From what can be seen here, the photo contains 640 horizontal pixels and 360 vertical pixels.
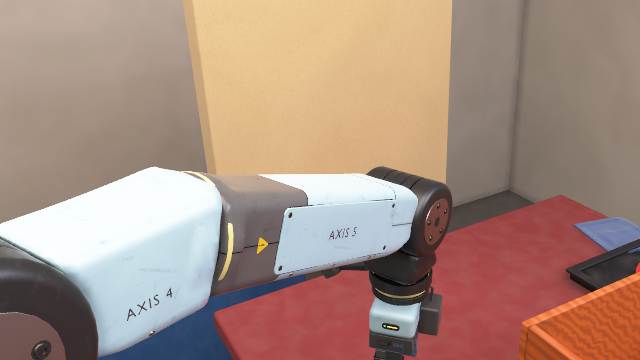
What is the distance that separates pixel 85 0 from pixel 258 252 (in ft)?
6.28

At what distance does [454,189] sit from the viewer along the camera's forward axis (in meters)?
3.17

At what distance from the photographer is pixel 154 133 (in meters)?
2.33

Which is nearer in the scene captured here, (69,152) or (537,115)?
(69,152)

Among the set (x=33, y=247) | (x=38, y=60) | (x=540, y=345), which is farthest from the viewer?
(x=38, y=60)

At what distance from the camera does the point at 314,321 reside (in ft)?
4.02

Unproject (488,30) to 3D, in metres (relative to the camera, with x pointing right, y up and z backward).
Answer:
(0.801, 0.710, -2.899)

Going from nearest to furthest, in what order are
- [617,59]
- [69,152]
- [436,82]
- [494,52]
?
[436,82], [69,152], [617,59], [494,52]

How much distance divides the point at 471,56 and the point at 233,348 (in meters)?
2.15

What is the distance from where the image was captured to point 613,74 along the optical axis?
2593 mm

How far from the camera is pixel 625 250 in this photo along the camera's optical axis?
1.35 meters

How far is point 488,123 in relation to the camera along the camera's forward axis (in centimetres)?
311.5

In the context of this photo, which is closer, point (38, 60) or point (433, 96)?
point (433, 96)

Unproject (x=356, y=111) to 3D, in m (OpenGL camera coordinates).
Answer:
(0.089, 0.167, -1.483)

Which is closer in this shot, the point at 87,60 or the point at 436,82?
the point at 436,82

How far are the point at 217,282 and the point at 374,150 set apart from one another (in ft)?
3.90

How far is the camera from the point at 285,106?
1389 mm

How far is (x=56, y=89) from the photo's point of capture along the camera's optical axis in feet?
6.92

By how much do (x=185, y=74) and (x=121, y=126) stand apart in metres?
0.31

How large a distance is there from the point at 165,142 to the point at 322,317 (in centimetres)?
134.2

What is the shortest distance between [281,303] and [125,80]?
1.27 meters

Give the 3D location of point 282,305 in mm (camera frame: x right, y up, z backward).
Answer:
(-79, -263, -1279)

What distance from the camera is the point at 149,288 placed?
0.34 m
